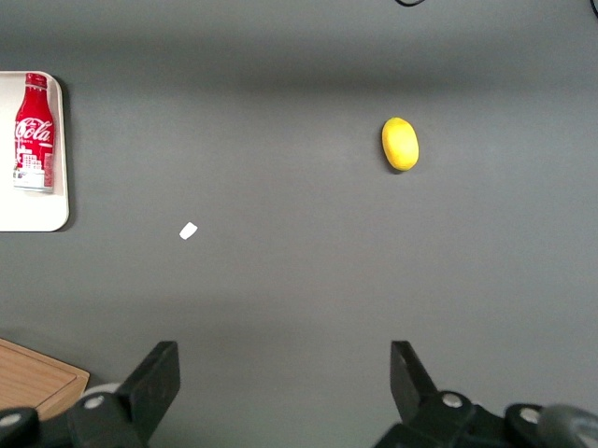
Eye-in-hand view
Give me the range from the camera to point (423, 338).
Roughly 61.4 cm
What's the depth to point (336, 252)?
Roughly 58.7 cm
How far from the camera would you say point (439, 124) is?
Roughly 56.8 cm
